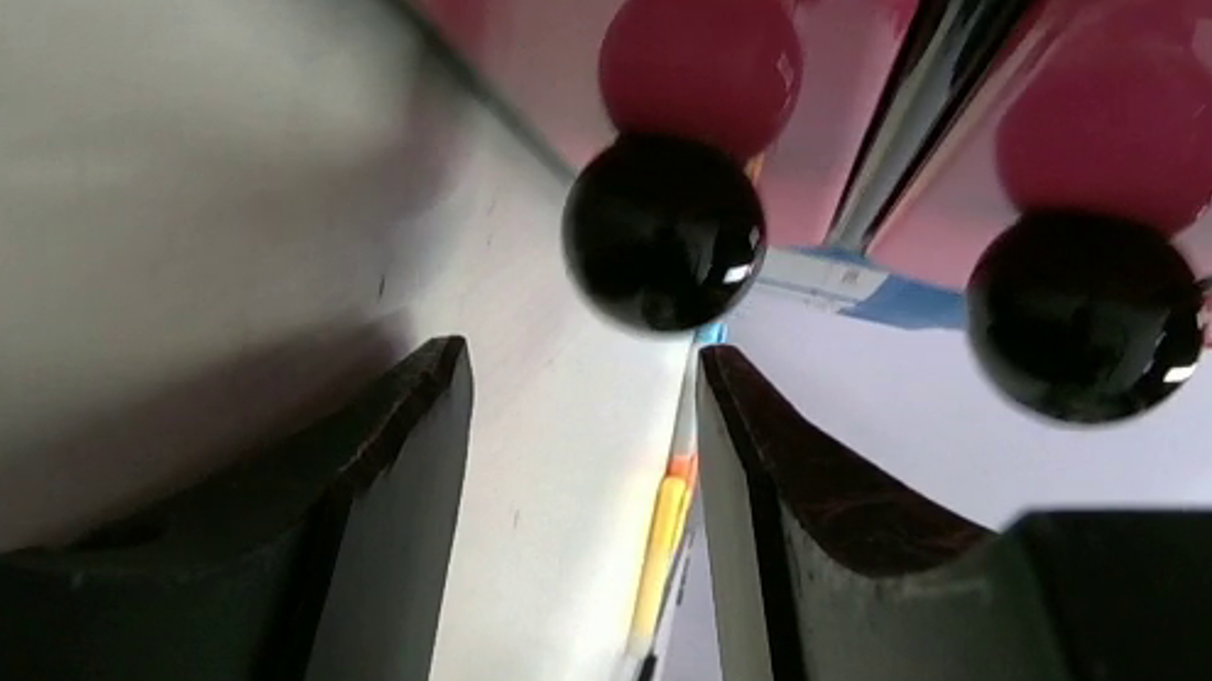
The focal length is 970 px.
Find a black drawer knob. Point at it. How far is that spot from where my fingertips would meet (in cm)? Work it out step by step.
Where the fingertips would meet: pixel (581, 362), depth ≈ 14.9 cm
Black drawer knob: pixel (664, 233), depth ≈ 12.2 cm
Ahead = object depth - fingertip depth = 12.2 - 14.9 = -2.7 cm
Right of the fingertips ≈ 1.1 cm
Down from the fingertips ≈ -1.9 cm
Distance = √(ahead² + right² + down²) = √((-2.7)² + 1.1² + (-1.9)²) = 3.5 cm
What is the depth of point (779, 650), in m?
0.085
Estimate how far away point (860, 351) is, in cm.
91.1
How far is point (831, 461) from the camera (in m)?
0.095
